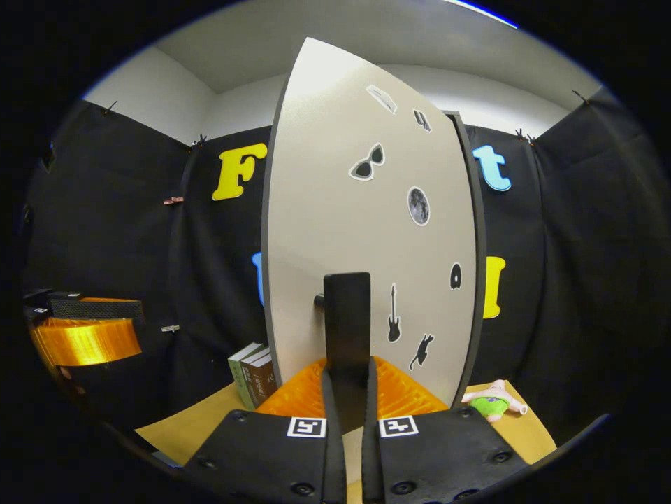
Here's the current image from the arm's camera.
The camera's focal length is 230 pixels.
Prompt: how far the black door handle at (347, 318) from point (328, 261)
[millimeters]
Response: 53 millimeters

Prompt: point (224, 222) or the black door handle at (347, 318) nearer to camera
Response: the black door handle at (347, 318)

Prompt: Which sits closer to the camera, point (176, 325) or point (328, 261), in this frame?
Response: point (328, 261)

Prompt: what depth is point (210, 348) at
[millimeters]
Response: 875 millimeters

Prompt: Check which of point (210, 173) and point (486, 299) is farther from the camera.
Response: point (210, 173)

